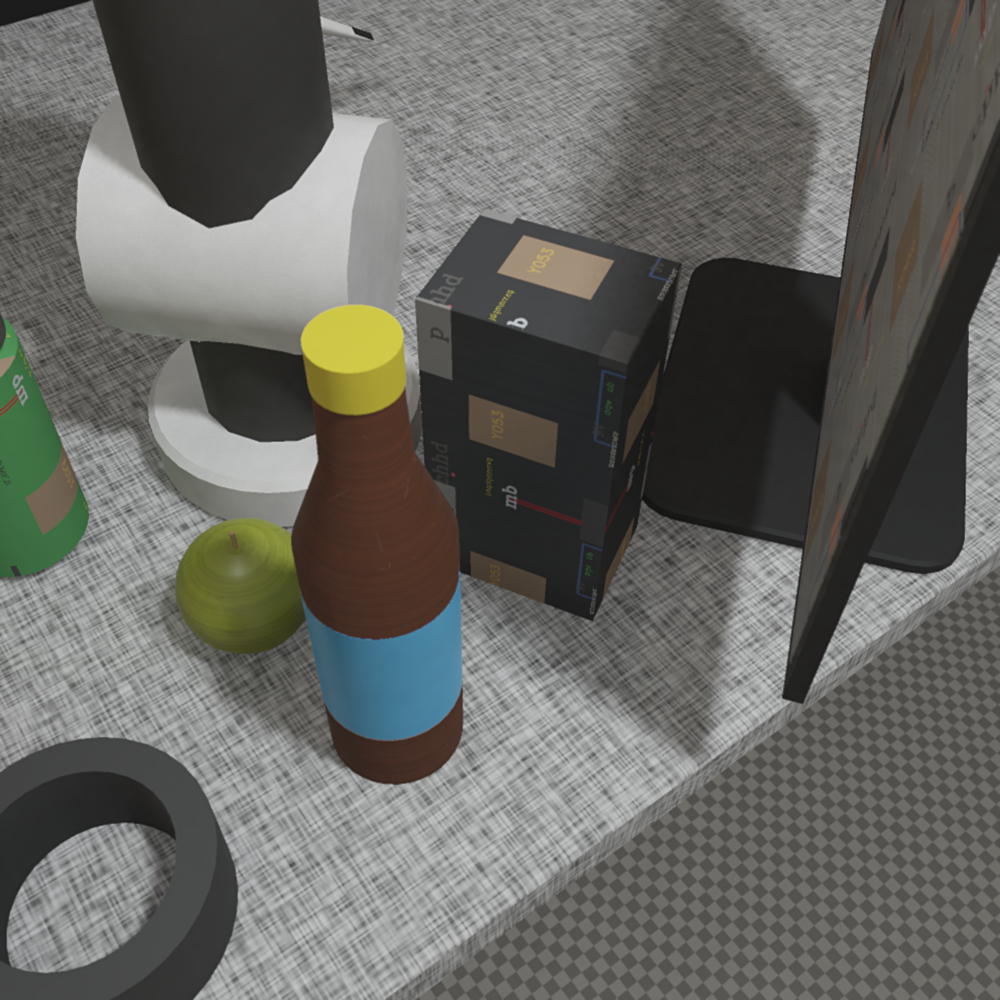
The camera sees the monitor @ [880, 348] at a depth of 36.3 cm.
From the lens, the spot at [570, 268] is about 44.6 cm away.
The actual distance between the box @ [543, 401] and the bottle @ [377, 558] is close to 11.1 cm.
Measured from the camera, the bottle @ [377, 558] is 37.1 cm away.
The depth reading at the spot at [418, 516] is 37.2 cm.
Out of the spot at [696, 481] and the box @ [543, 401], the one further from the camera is the spot at [696, 481].
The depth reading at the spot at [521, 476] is 48.4 cm.
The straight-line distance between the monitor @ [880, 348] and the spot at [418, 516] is 16.1 cm.
